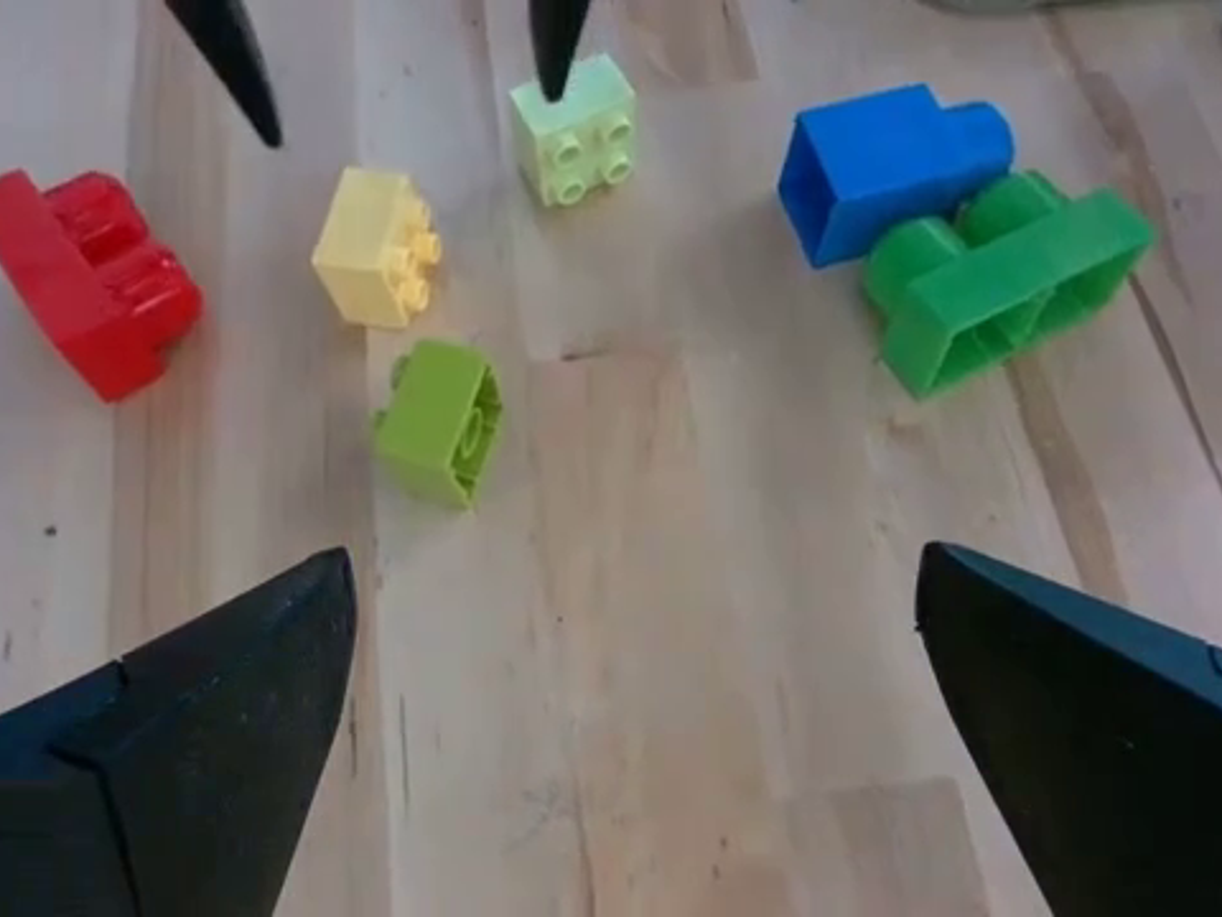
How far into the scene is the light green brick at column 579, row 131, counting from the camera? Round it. 23 cm
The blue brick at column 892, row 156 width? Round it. 4 cm
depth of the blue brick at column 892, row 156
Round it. 22 cm
